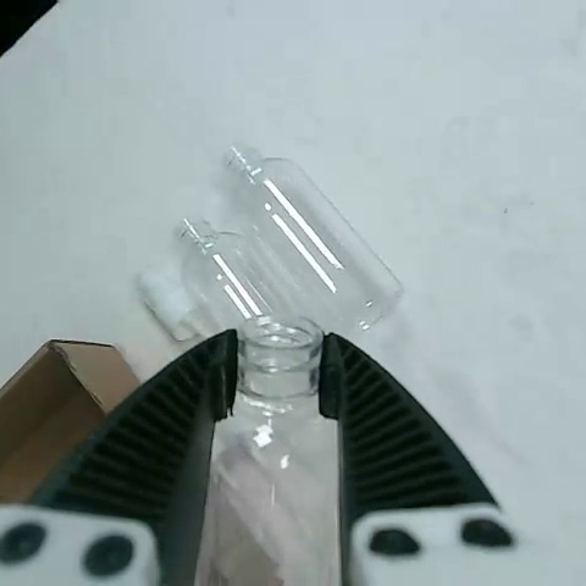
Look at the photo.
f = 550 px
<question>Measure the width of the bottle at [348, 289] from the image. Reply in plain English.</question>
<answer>Somewhere near 4.8 centimeters.</answer>
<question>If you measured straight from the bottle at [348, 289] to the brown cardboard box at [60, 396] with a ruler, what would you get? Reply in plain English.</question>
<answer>Estimated: 18.3 centimeters.</answer>
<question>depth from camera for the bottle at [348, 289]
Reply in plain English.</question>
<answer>Depth: 29.2 centimeters.</answer>
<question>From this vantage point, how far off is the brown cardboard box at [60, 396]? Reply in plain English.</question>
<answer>Looks like 32.9 centimeters.</answer>
